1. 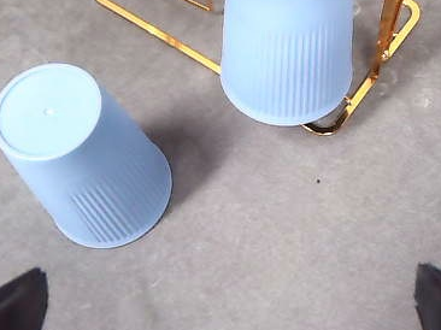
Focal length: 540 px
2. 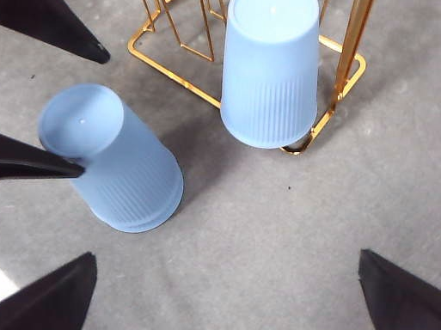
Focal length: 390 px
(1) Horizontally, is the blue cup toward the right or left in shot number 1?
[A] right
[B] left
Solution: [B]
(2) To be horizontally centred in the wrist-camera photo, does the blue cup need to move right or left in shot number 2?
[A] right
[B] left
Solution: [A]
